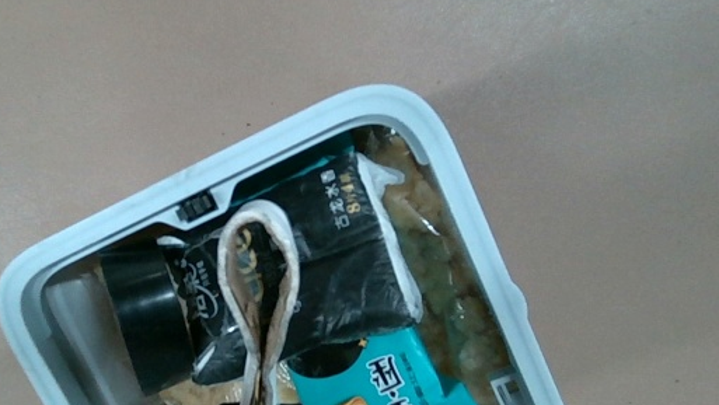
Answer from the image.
Vertical direction in the photo, the dark tape roll near x=147, y=310 to the teal packet near x=379, y=402: down.
To place the teal packet near x=379, y=402 at the dark tape roll near x=147, y=310, the robot would have to move it horizontally to the left in the image.
